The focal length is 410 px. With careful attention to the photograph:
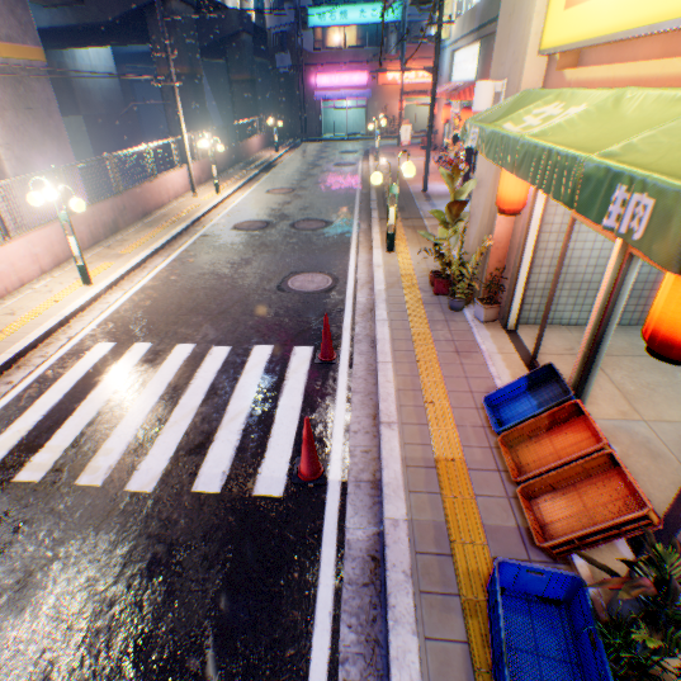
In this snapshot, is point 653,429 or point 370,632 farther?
point 653,429

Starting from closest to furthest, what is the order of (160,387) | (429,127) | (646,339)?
(646,339)
(160,387)
(429,127)

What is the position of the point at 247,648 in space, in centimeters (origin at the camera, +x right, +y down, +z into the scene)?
(-76, 252, 327)

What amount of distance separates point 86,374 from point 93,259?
5.70 meters

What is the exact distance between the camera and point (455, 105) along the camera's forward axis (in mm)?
23584

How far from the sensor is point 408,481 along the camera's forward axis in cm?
446

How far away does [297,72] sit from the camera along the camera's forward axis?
3584 cm

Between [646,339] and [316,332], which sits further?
[316,332]

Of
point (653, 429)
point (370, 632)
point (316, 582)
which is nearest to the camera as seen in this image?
point (370, 632)

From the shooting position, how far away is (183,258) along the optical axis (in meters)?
11.3

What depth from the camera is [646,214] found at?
2147 mm

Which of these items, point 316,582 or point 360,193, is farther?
point 360,193

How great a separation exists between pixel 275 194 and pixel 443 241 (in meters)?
12.7

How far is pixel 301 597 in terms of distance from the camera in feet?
11.9

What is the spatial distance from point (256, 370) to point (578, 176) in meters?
5.07

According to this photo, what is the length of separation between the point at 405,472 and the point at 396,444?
42cm

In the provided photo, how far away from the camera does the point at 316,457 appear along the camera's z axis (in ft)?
15.3

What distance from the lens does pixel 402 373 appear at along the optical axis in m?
6.16

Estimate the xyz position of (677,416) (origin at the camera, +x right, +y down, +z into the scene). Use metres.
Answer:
(4.20, 0.95, 5.34)

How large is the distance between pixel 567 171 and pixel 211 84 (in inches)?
2829

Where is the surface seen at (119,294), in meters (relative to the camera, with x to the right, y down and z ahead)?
(-5.19, -1.07, 9.22)

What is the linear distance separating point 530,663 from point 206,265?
10213 millimetres

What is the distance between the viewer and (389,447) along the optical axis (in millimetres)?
4885
